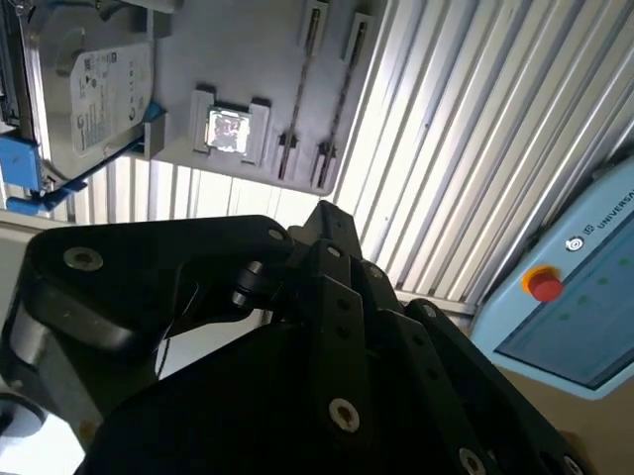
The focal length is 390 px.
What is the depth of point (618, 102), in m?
0.34
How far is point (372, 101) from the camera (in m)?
0.34
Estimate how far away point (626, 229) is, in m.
0.37
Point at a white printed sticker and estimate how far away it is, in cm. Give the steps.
Pixel: (111, 79)
Endpoints: (110, 49), (112, 137)
Apparent size = √((112 - 110)² + (137 - 49)²) = 88 px
Physical size ≈ 5.7 cm
Depth = focal length · physical size / apparent size = 390 · 5.7 / 88 = 25.3 cm
